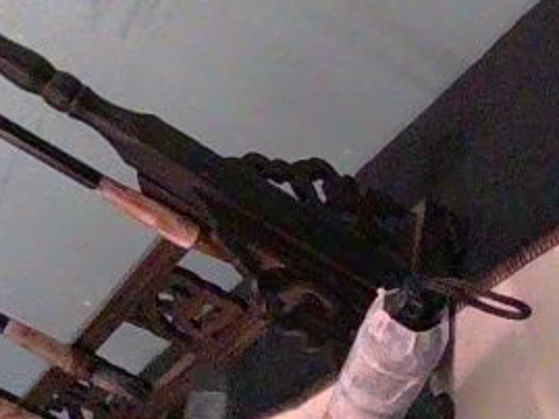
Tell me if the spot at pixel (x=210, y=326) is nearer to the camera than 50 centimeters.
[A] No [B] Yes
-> B
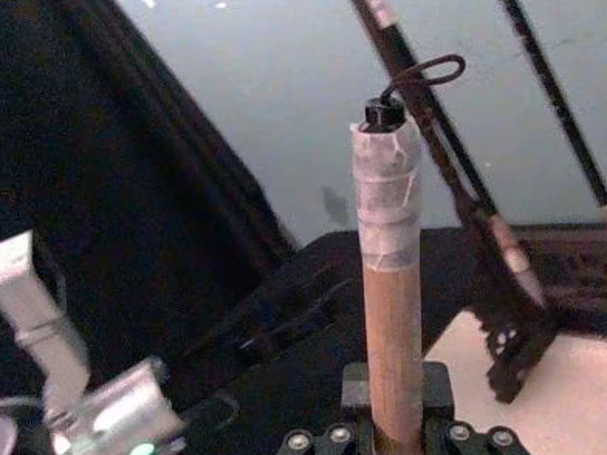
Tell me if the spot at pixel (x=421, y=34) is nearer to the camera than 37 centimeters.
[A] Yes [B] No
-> B
